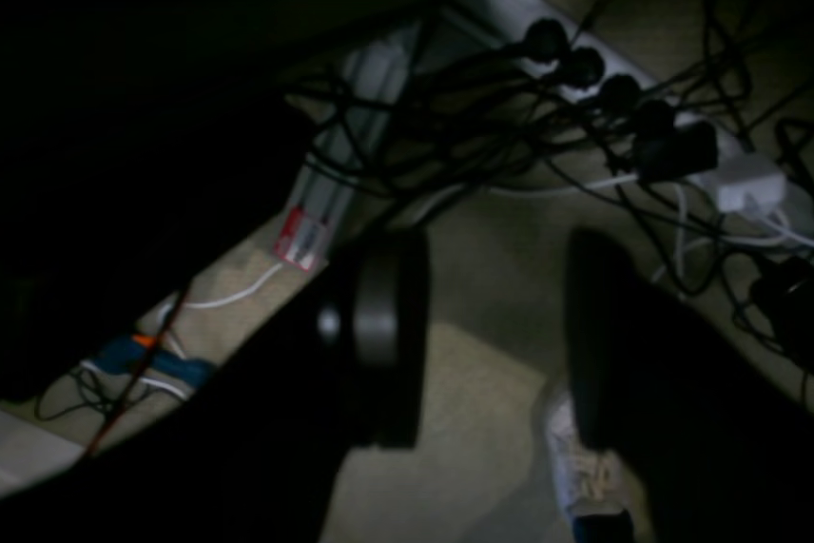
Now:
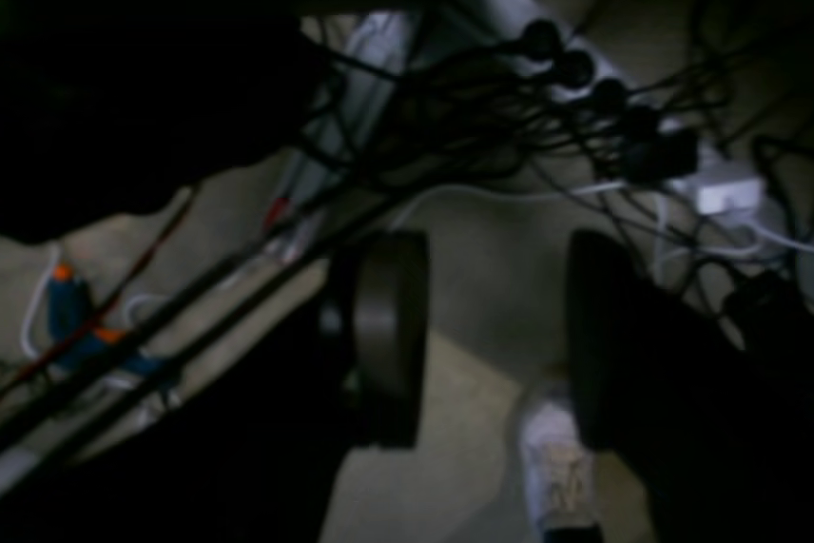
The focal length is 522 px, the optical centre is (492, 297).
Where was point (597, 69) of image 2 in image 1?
[606, 66]
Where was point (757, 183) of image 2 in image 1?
[778, 177]
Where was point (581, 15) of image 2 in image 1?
[588, 6]
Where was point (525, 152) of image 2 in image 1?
[538, 148]
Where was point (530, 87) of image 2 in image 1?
[538, 85]
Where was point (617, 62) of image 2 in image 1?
[627, 57]
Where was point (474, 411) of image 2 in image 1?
[500, 401]
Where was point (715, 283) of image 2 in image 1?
[741, 272]
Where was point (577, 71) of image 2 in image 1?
[585, 71]
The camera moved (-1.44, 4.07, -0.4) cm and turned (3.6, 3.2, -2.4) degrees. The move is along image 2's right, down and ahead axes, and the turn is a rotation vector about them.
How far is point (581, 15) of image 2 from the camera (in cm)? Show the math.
Same point in image 1: (588, 6)
Lens distortion: small
Without the rotation = (588, 6) rotated by (-3.6, -3.2, 2.4) degrees = (566, 53)
Disparity in y = 53 − 15 = 38 px
Pixels from centre = 53 − 297 = -244 px
Depth = (focal length × move down − pixels from centre × move ahead) / disparity = (522 × 4.07 − (-244) × (-0.4)) / 38 = (2124.54 − 97.6) / 38 = 2026.94 / 38 = 53.3 cm
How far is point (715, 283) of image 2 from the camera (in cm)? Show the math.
Same point in image 1: (741, 272)
Lens distortion: small
Without the rotation = (741, 272) rotated by (-3.6, -3.2, 2.4) degrees = (706, 315)
Disparity in y = 315 − 283 = 32 px
Pixels from centre = 315 − 297 = 18 px
Depth = (focal length × move down − pixels from centre × move ahead) / disparity = (522 × 4.07 − 18 × (-0.4)) / 32 = (2124.54 − (-7.2)) / 32 = 2131.74 / 32 = 66.6 cm
